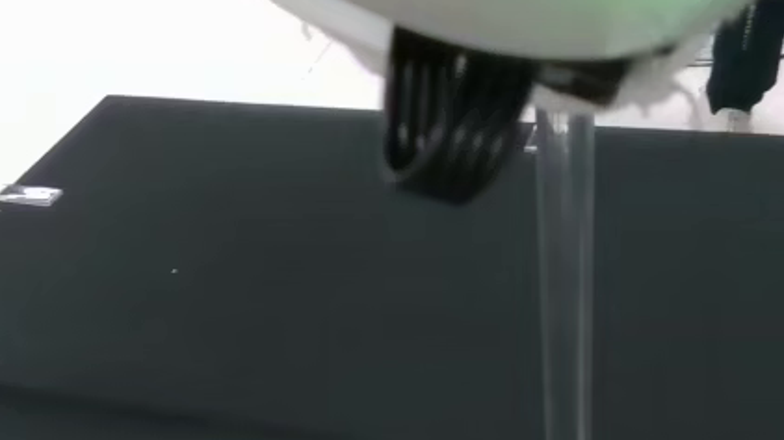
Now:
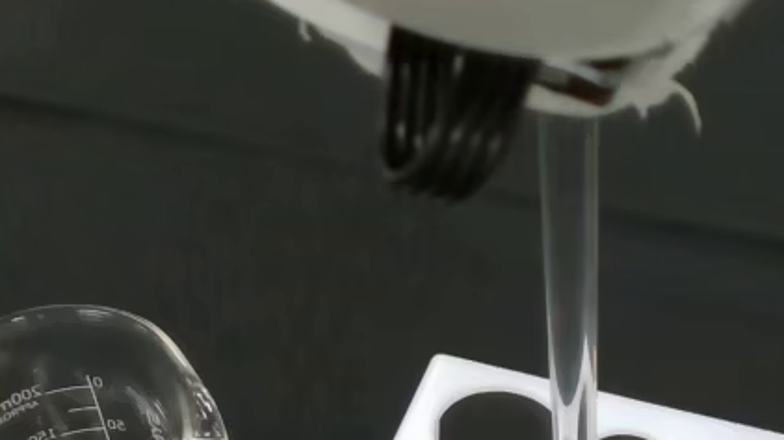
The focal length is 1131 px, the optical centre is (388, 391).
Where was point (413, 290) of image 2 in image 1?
out of view
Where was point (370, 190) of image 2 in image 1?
out of view
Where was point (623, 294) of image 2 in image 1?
out of view
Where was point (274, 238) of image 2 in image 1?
out of view
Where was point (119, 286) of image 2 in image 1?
out of view
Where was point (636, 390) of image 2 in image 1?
out of view
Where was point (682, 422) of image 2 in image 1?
out of view
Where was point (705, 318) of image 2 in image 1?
out of view
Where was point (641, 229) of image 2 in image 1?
out of view
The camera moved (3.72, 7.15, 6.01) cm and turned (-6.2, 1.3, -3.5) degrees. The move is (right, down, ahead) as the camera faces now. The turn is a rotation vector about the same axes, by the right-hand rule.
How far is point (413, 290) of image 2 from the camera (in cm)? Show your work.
Same point in image 1: out of view, so can't triangulate
Depth by eye ≈ 43.4 cm
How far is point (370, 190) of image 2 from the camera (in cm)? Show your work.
Same point in image 1: out of view, so can't triangulate
Depth by eye ≈ 47.8 cm
